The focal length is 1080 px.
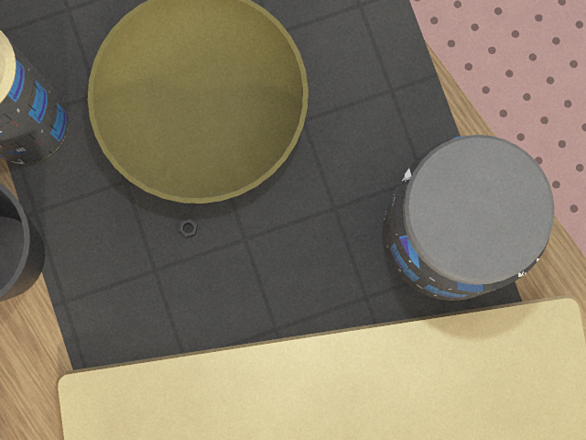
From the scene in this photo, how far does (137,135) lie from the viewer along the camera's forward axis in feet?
2.176

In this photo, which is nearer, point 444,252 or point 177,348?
point 444,252

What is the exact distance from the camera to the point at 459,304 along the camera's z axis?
658 millimetres

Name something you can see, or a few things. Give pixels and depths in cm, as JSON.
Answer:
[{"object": "bowl", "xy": [198, 97], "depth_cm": 67.1}]

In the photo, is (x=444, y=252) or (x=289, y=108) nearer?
(x=444, y=252)

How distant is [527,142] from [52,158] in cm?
100.4

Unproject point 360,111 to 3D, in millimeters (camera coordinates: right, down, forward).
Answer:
(42, -67, 673)

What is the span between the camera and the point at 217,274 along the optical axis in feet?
2.168

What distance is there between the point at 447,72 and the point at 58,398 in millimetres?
309

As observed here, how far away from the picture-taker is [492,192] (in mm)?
554

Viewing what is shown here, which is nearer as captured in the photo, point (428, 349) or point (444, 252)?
point (444, 252)

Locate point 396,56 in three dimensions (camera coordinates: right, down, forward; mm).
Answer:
(65, -102, 677)

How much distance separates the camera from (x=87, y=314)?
0.658m

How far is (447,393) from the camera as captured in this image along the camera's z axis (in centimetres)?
63.9

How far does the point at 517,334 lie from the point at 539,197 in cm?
12.0

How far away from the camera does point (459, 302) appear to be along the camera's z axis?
65.8 centimetres

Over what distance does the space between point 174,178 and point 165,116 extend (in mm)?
41

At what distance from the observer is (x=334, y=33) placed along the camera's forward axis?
68.0cm
